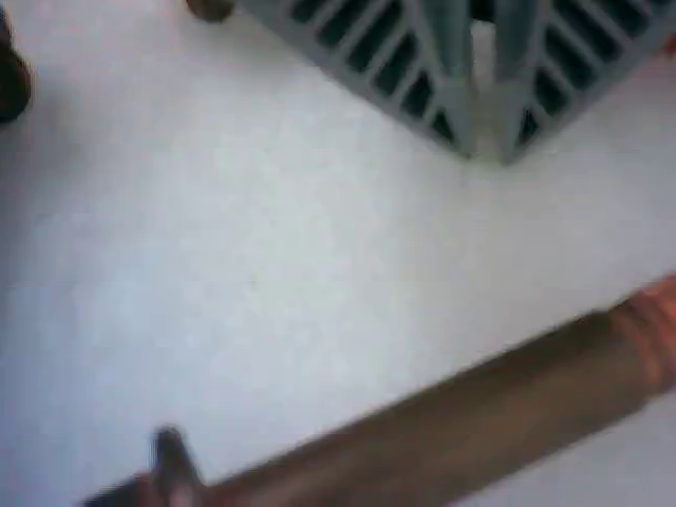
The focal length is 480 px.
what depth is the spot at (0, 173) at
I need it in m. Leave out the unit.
0.120
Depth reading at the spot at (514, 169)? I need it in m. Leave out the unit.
0.119
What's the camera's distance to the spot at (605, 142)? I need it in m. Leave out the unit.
0.116
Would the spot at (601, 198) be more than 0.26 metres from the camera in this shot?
No.
